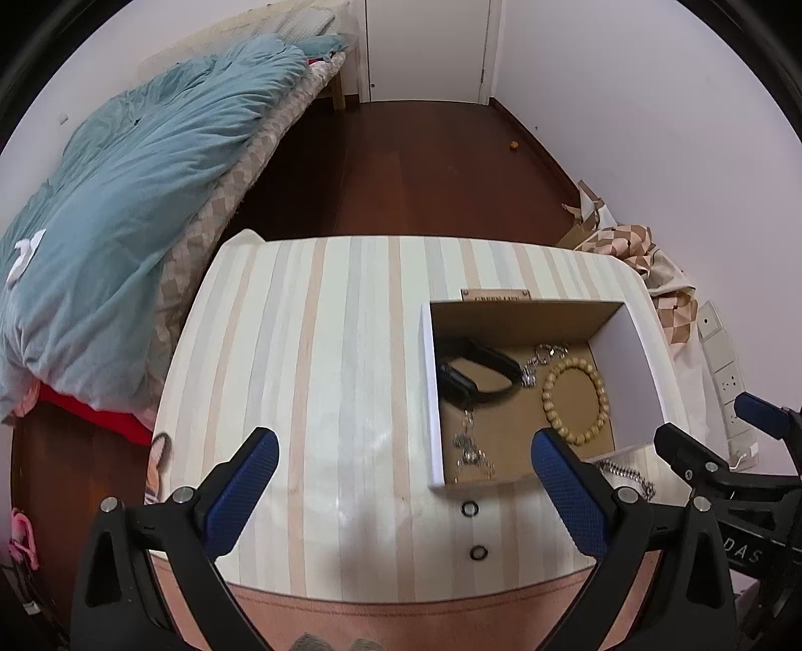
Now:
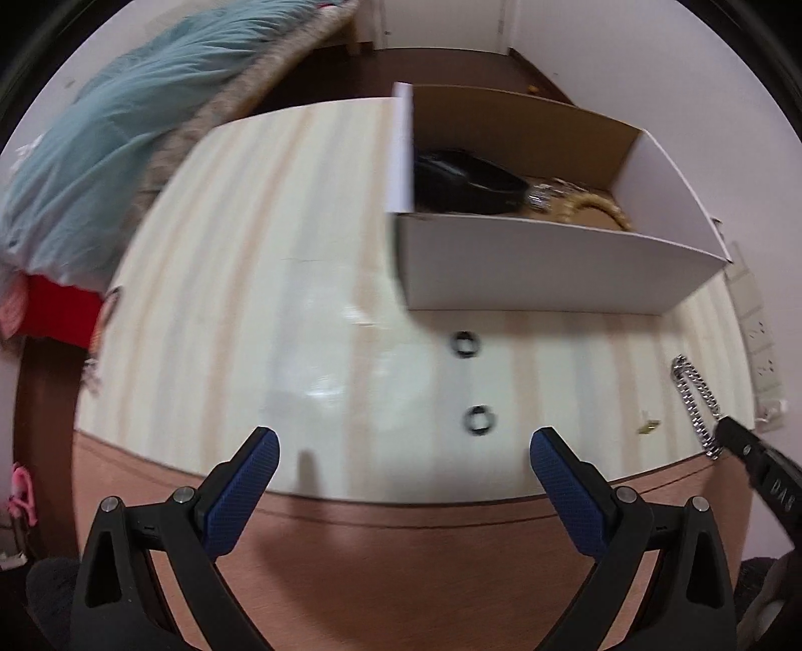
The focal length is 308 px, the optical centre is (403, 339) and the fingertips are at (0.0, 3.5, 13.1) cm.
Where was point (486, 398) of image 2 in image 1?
[482, 541]
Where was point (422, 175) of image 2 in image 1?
[441, 385]
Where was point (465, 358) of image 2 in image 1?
[469, 517]
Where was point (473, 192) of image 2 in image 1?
[478, 395]
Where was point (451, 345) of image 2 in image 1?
[460, 509]
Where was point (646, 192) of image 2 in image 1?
[618, 363]
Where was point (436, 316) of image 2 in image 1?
[450, 491]
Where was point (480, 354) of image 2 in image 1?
[479, 514]
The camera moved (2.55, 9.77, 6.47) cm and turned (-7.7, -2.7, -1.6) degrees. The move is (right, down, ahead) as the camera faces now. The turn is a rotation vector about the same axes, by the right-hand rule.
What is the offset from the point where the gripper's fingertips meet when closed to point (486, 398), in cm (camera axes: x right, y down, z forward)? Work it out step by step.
In image 1: (482, 541)
Lens distortion: too large to triangulate
Estimated depth ≈ 14.1 cm
Right of the camera ≈ 4.0 cm
Down from the camera ≈ 2.8 cm
Offset = (right, down, depth) - fingertips = (4.0, 2.8, 14.1) - (0.0, 3.5, 13.1) = (4.0, -0.7, 1.0) cm
Between the fingers? maybe
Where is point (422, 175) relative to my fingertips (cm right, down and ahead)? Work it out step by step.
In image 1: (441, 385)
Lens distortion: too large to triangulate
Estimated depth ≈ 16.4 cm
Right of the camera ≈ 1.1 cm
Down from the camera ≈ -9.8 cm
Offset = (right, down, depth) - fingertips = (1.1, -9.8, 16.4) - (0.0, 3.5, 13.1) = (1.1, -13.3, 3.3) cm
Between the fingers? no
